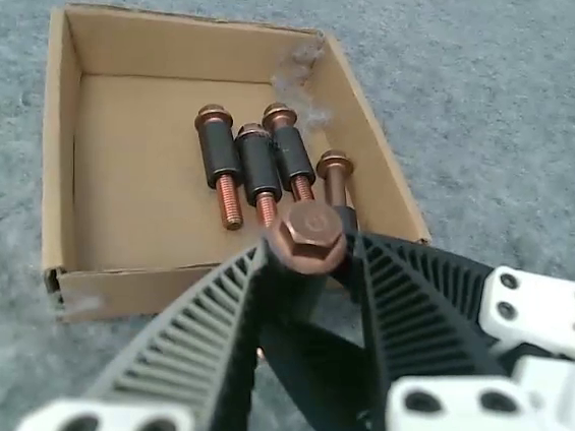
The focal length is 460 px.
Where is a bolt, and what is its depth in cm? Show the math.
Position in the image: (310, 237)
Opposite edges: (285, 213), (337, 265)
Size in pixels = √((337 − 285)² + (265 − 213)²) = 74 px
True size ≈ 1.8 cm
Depth = focal length × true size / size in pixels = 460 × 1.8 / 74 = 11.2 cm
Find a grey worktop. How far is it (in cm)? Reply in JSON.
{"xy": [489, 77], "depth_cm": 41.3}
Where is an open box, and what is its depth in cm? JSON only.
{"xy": [61, 159], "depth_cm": 18.3}
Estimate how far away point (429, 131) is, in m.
0.329
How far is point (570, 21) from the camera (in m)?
0.585
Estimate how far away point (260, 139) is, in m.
0.248
